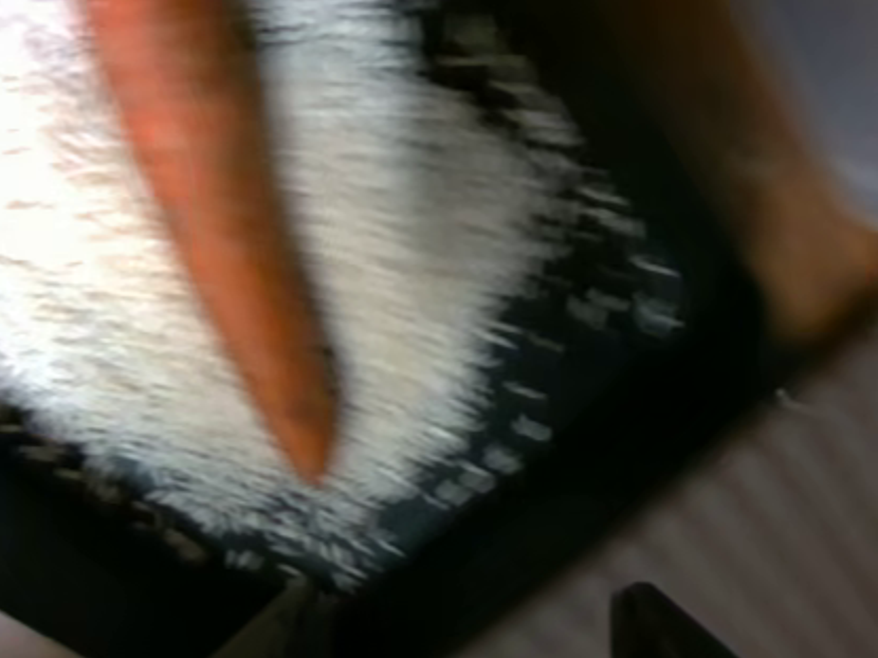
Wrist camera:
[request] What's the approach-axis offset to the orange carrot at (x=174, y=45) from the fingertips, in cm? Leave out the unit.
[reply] 8.9
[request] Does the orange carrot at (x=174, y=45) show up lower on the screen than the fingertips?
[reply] no
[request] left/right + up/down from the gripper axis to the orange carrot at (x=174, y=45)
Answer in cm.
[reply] left 6.0, then up 7.1
